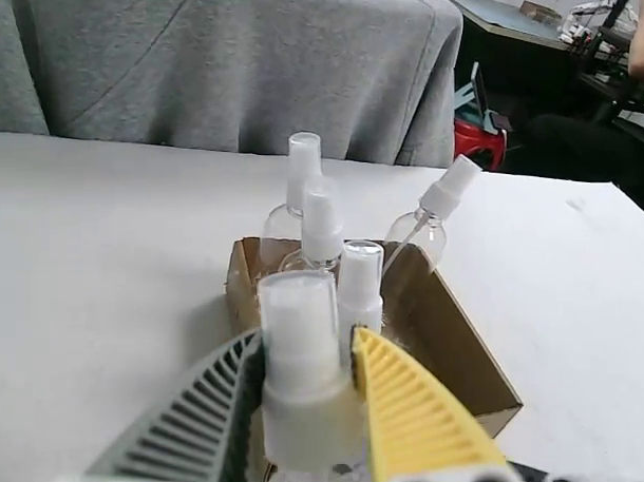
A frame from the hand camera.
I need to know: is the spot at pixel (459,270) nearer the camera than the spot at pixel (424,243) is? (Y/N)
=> N.
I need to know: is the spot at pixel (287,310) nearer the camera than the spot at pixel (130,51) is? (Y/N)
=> Y.
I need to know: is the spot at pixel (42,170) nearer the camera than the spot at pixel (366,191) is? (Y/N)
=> Y.
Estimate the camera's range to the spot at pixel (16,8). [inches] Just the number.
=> 15
